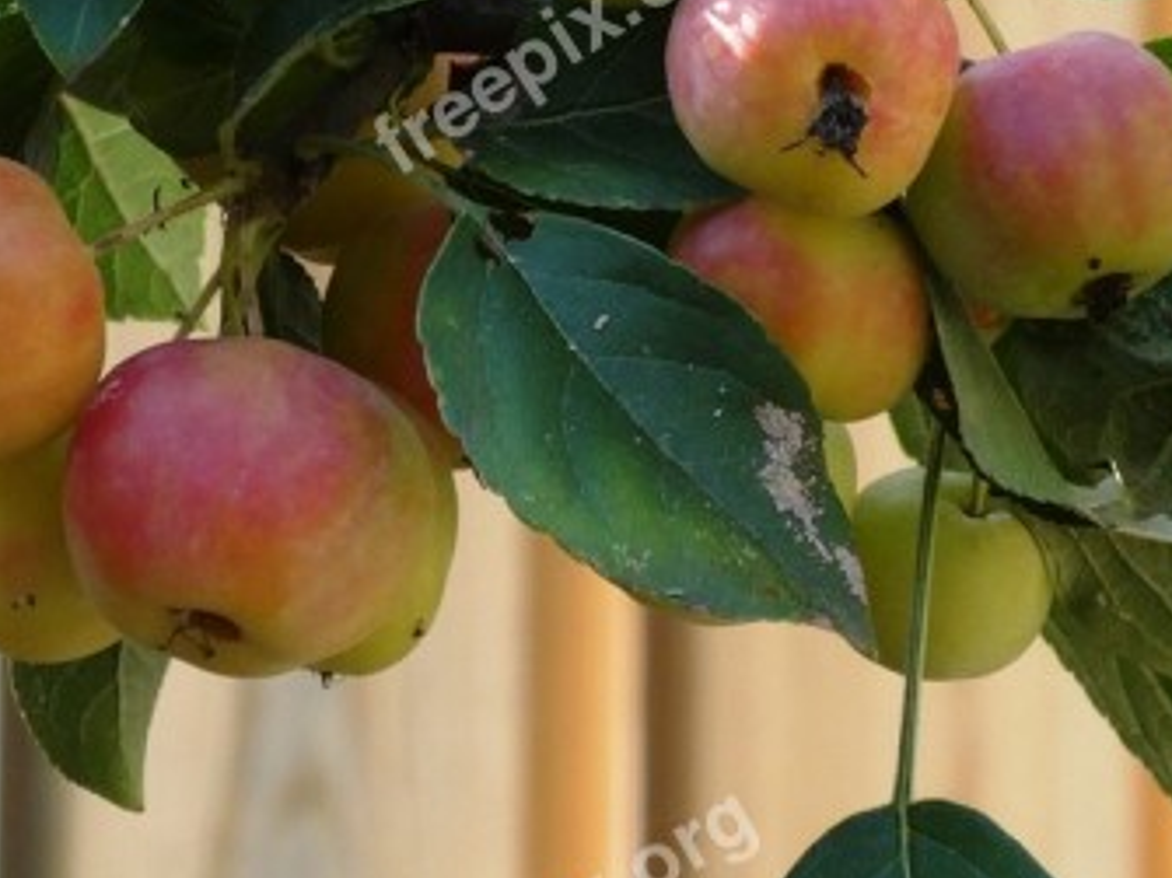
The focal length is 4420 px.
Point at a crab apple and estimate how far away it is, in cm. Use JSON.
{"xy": [250, 505], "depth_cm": 39.6}
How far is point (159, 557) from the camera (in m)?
0.402
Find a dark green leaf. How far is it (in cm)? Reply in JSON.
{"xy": [638, 425], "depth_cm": 39.6}
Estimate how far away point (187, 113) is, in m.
0.430
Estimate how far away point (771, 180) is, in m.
0.396
